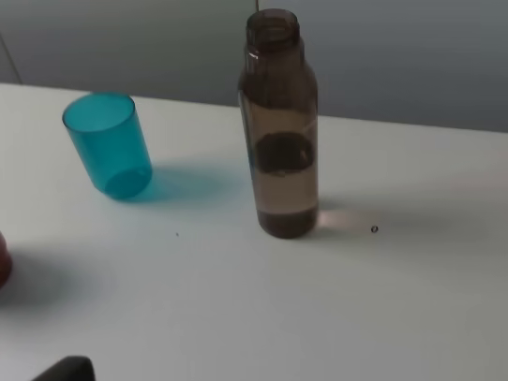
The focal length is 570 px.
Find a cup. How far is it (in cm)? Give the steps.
Pixel: (108, 144)
Edges: (89, 94), (138, 194)
Apparent size = √((138 - 89)² + (194 - 94)²) = 111 px
Physical size ≈ 10.4 cm
Distance from the camera = focal length × physical size / apparent size = 570 × 10.4 / 111 = 53.4 cm
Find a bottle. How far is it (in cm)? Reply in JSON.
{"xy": [279, 140], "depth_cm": 43.4}
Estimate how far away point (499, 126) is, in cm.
76.3
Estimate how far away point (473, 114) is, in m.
0.766
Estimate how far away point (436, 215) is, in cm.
54.2
